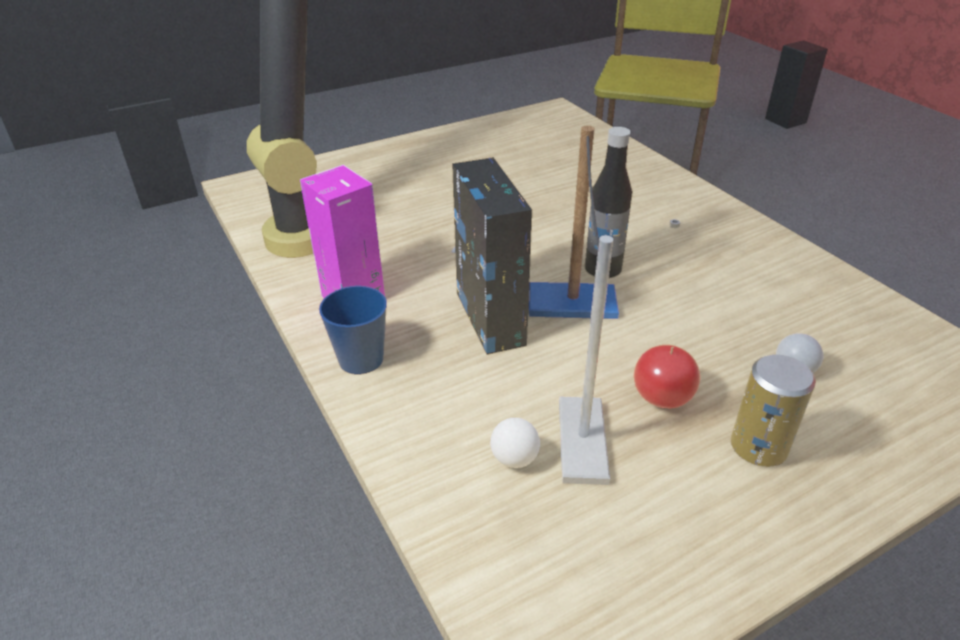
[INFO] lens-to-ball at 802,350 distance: 92cm.
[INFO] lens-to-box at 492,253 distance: 89cm.
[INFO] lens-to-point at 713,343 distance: 101cm.
